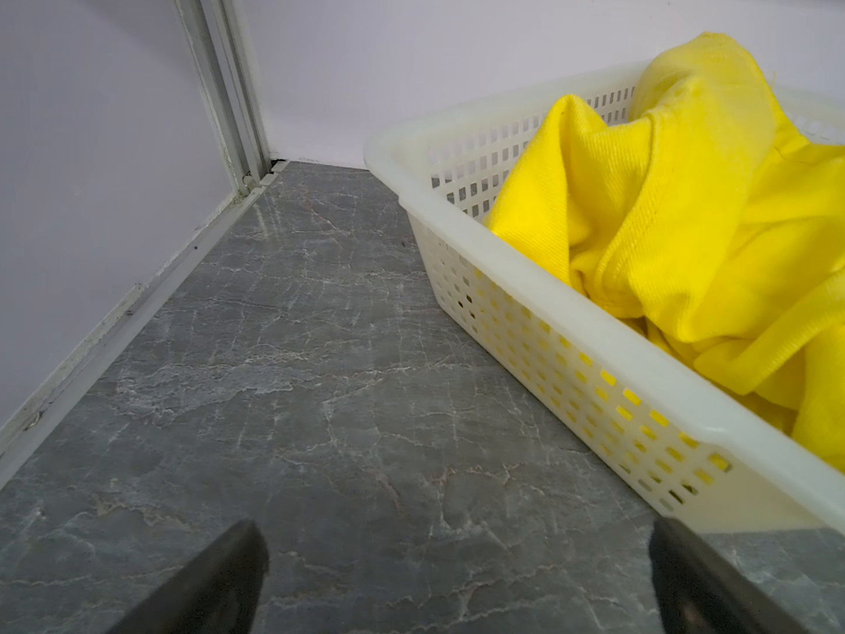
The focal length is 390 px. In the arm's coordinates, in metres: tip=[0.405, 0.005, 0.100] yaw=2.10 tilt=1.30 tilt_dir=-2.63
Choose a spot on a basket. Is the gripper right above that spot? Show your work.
Basket: pixel (700, 456)
Spot straight below the gripper: (434, 632)
Error right in the picture ≈ 0.088 m
Error up in the picture ≈ 0.034 m
Picture right, in the arm's axes = (cos(yaw), sin(yaw)) = (cos(2.10), sin(2.10)) = (-0.505, 0.863)
Picture up, in the arm's axes = (-sin(yaw), cos(yaw)) = (-0.863, -0.505)
Move = error right × picture right + error up × picture up = 0.088 × (-0.505, 0.863) + 0.034 × (-0.863, -0.505) = (-0.074, 0.059) m
New position = tip + move = (0.405, 0.005) + (-0.074, 0.059) = (0.331, 0.064) m
Distance to move = √((-0.074)² + 0.059²) = 0.095 m
Lined up (within 0.02 m)? 0.095 ≥ 0.02, so no
